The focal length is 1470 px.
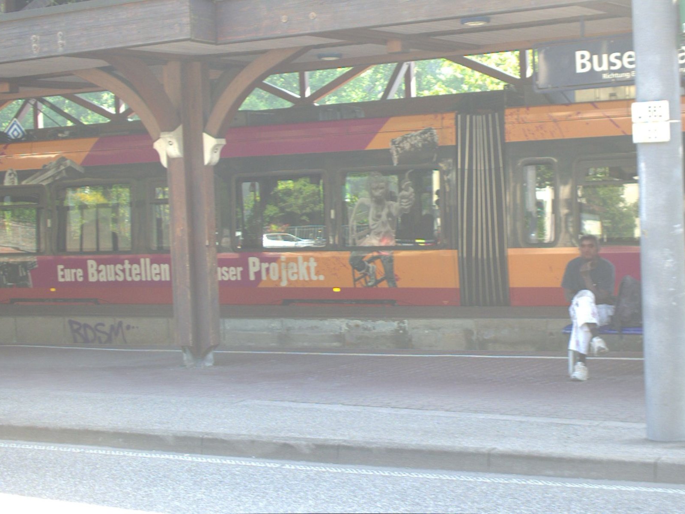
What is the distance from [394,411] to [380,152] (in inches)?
468

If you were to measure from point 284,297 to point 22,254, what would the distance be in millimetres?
5941

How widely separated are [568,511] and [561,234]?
52.9 ft

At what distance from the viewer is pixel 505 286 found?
21806 mm

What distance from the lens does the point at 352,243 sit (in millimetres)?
22963

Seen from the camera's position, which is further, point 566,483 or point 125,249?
point 125,249

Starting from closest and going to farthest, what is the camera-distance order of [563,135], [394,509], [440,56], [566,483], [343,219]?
[394,509], [566,483], [440,56], [563,135], [343,219]

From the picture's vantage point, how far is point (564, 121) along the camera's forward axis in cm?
2115

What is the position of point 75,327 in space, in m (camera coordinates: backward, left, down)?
(-23.08, 4.20, 1.11)

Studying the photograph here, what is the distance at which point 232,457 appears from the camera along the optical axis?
9548 millimetres

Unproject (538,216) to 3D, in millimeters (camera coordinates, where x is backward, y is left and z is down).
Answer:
(-21435, -2861, -582)

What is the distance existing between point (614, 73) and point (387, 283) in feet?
35.6

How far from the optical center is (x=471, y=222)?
21979 millimetres

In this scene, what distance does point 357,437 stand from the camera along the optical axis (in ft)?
32.5

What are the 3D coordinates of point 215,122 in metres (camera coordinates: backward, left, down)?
(-14.75, 1.28, -1.34)

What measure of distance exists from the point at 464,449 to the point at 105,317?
47.6 ft

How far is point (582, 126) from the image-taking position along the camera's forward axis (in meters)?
21.0

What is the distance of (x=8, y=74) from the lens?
14947mm

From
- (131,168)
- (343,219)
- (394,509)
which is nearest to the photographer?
(394,509)

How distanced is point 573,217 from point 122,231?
29.8 feet

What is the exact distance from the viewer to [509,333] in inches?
760

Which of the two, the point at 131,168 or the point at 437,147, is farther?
the point at 131,168

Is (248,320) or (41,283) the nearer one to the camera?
(248,320)
